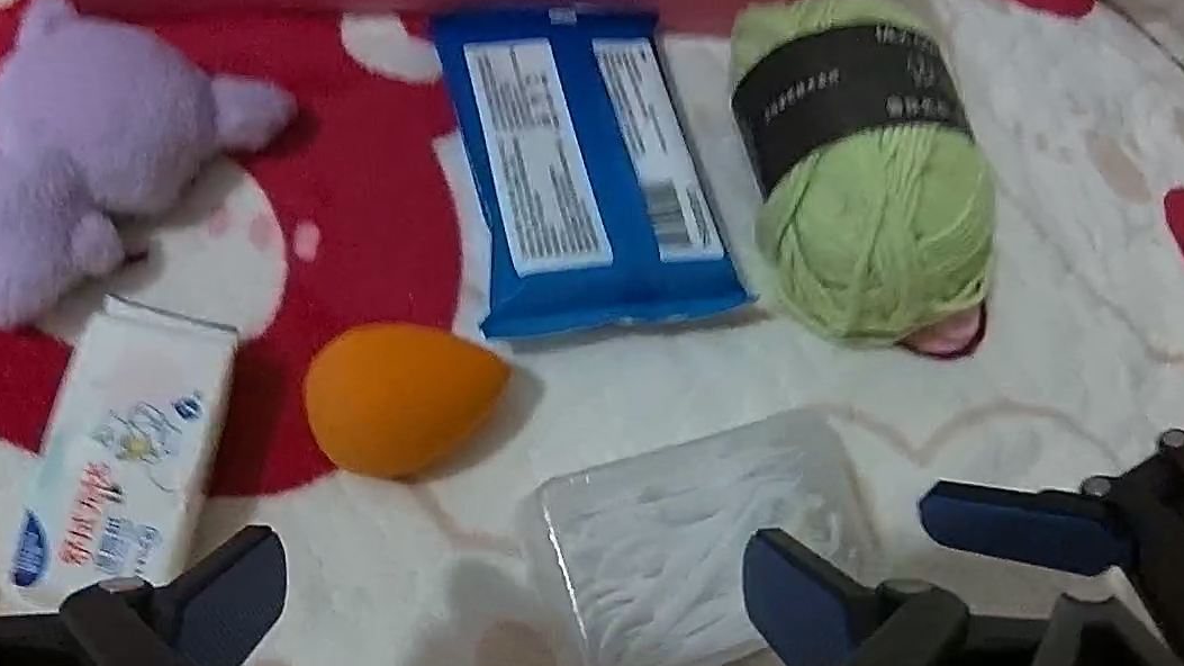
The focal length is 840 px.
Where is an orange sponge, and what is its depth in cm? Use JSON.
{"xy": [400, 398], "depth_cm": 20.8}
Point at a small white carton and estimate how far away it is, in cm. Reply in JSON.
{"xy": [130, 466], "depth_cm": 19.4}
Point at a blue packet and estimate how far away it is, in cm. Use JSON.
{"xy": [586, 162], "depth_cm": 25.4}
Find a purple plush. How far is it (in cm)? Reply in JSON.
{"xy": [93, 165], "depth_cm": 20.8}
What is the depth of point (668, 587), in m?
0.21
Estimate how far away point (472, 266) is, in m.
0.25
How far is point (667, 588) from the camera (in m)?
0.21
